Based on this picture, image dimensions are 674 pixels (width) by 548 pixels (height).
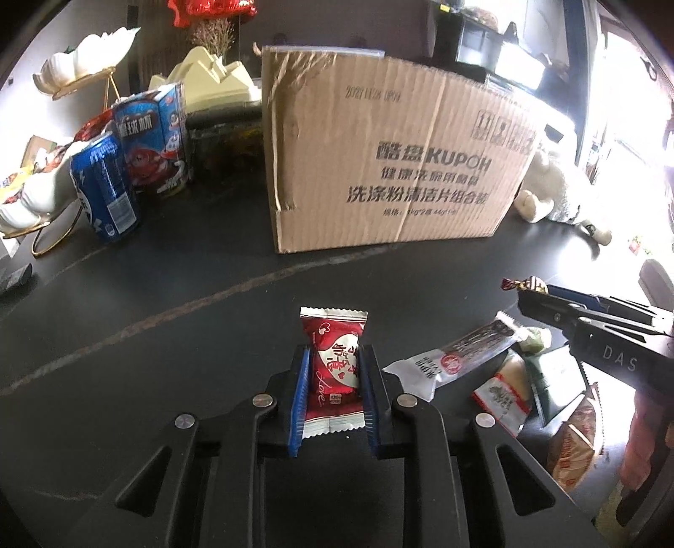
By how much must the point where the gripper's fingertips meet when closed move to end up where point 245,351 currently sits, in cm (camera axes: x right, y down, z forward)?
(-5.4, 0.5, 2.0)

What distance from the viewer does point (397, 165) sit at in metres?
0.159

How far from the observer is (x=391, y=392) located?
8.6cm

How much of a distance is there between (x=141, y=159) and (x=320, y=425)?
313 mm

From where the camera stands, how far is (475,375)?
0.476ft

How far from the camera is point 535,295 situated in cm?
13.6

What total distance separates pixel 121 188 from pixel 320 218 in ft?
0.689

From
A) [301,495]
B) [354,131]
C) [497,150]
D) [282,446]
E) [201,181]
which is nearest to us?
[282,446]

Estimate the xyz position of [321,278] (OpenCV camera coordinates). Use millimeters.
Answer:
(-9, -6, 193)

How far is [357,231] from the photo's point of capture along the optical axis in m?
0.201

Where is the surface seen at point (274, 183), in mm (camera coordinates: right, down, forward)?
(-38, -66, 153)

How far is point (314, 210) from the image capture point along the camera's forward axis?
0.175 m

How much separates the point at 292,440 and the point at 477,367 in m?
0.137

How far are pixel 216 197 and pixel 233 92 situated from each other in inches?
7.43

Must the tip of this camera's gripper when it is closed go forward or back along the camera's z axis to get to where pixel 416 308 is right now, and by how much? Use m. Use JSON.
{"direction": "forward", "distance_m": 0.051}

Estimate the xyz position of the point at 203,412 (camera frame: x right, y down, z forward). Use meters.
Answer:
(-0.074, 0.072, 0.122)

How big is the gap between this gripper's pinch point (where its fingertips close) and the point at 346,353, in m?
0.018

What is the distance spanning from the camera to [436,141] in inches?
5.78

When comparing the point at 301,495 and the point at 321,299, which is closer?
the point at 301,495

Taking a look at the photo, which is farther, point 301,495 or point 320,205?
point 320,205

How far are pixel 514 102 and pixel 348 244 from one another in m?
0.186

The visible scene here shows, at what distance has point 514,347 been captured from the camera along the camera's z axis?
16.1 centimetres

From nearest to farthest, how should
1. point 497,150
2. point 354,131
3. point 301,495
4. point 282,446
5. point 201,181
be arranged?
point 282,446 → point 301,495 → point 354,131 → point 497,150 → point 201,181

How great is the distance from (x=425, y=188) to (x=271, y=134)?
11.9 cm

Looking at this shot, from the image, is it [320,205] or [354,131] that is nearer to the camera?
[354,131]

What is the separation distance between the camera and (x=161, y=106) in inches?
7.02

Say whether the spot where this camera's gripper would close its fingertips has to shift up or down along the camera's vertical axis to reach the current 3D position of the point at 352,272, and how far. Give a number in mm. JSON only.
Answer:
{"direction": "up", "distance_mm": 45}
